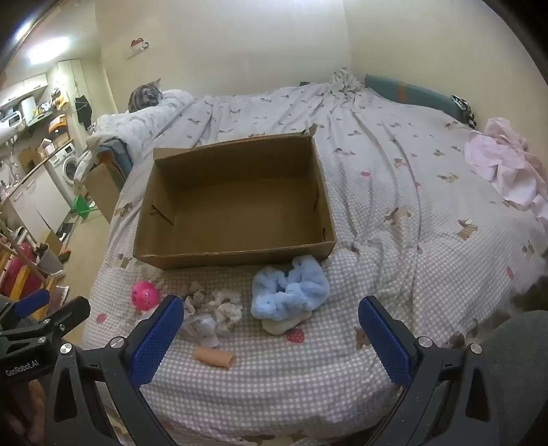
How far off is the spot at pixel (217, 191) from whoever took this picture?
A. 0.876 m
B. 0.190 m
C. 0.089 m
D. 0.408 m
D
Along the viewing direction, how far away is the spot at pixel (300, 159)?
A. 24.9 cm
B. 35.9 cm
B
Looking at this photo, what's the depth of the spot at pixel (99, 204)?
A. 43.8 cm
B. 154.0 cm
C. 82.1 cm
C
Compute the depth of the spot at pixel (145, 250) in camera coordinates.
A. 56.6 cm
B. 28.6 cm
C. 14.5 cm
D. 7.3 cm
B
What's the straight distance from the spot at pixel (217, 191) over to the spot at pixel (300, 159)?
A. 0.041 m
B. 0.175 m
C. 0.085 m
B
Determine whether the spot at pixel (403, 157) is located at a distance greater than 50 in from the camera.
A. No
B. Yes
A
